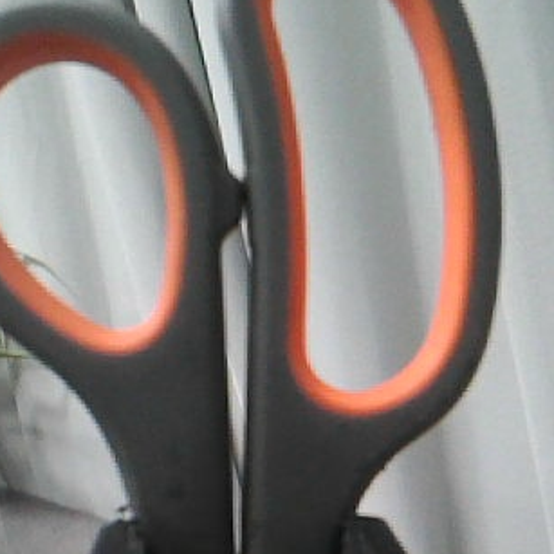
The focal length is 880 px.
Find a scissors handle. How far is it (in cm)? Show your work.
Pixel: (320, 439)
Opposite edges: (251, 311), (493, 302)
Size in pixels = sqrt((493 - 251)^2 + (311 - 302)^2) = 242 px
Real size: about 3.3 cm
Depth = focal length * real size / size in pixels = 880 * 3.3 / 242 = 12.0 cm
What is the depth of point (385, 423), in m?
0.114
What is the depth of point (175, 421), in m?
0.107
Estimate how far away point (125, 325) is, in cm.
75.0
